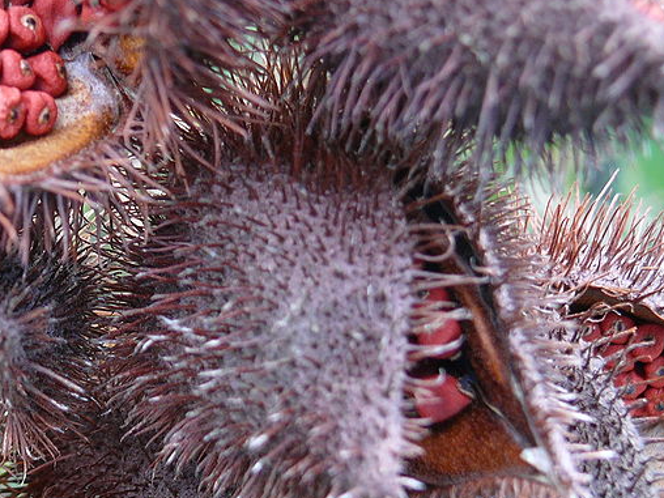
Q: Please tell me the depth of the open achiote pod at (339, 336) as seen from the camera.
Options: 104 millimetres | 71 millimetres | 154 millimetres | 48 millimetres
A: 154 millimetres
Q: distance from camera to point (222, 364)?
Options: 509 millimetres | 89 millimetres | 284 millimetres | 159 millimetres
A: 159 millimetres
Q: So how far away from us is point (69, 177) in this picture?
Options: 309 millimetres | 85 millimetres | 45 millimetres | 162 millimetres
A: 162 millimetres
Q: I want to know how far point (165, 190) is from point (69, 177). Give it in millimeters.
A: 14 millimetres
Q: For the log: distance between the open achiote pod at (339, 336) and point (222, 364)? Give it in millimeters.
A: 11 millimetres
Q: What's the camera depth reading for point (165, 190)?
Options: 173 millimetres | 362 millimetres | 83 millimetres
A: 173 millimetres
